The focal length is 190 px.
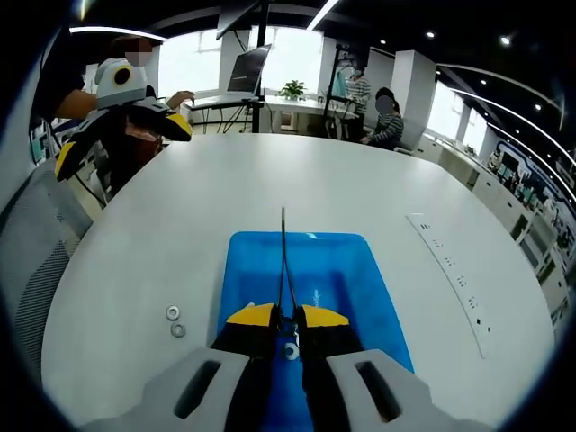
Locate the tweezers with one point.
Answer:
[283, 261]

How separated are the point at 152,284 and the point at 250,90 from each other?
74.0 cm

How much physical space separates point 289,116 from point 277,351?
378.3 cm

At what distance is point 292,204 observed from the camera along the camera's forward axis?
292 millimetres

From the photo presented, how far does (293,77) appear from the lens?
126.86 inches

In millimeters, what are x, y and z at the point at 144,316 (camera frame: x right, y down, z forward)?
(-140, 94, 125)

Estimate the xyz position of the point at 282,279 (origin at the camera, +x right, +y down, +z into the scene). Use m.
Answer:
(-0.007, 0.058, 0.179)

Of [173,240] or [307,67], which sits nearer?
[173,240]

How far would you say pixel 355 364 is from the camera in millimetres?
49

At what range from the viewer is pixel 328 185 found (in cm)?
35.3

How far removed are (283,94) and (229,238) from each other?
312.8 centimetres

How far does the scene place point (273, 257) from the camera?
0.565 ft

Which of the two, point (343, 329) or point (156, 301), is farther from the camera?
point (156, 301)

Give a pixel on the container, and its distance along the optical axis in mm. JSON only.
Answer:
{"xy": [342, 288], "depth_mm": 180}

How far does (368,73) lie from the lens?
3.02 m

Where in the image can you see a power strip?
(452, 276)

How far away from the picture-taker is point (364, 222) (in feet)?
0.90

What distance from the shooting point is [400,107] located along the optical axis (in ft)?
9.49

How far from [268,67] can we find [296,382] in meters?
4.44
